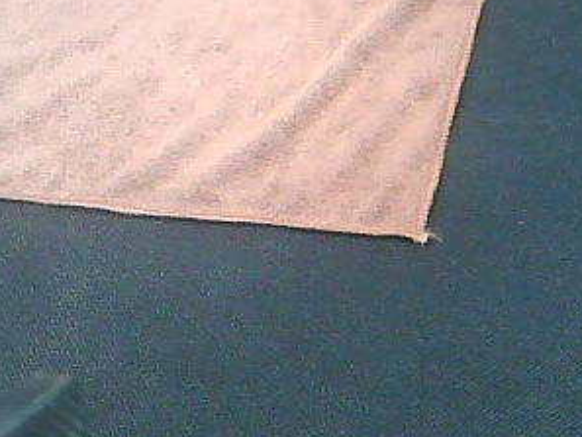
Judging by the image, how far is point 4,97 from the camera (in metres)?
0.54

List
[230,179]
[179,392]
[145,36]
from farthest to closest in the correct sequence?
[145,36] > [230,179] > [179,392]

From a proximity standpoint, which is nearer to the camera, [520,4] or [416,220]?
[416,220]

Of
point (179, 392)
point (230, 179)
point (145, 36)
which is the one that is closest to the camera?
point (179, 392)

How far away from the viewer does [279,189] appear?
47.4 centimetres

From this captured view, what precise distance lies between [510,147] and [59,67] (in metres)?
0.25

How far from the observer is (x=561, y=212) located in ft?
1.44

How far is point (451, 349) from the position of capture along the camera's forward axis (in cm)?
40.5

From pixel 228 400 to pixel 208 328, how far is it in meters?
0.04

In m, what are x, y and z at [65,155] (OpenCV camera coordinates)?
(-0.112, -0.032, 0.510)

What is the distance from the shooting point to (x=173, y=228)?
47.0 centimetres

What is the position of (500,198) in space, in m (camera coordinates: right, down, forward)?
(0.097, -0.009, 0.449)

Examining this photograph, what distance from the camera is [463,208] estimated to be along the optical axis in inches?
17.70

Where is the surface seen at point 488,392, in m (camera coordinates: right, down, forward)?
(0.079, 0.070, 0.390)

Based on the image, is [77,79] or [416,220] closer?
[416,220]

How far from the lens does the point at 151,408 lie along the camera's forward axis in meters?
0.41

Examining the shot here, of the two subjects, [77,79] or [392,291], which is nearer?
[392,291]

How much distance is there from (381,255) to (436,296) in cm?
3.4

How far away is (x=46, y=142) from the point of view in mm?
518

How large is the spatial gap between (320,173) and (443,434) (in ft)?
0.49

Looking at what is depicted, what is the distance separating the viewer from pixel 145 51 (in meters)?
0.55

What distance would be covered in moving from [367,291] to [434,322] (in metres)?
0.03

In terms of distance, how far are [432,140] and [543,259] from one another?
0.09 metres
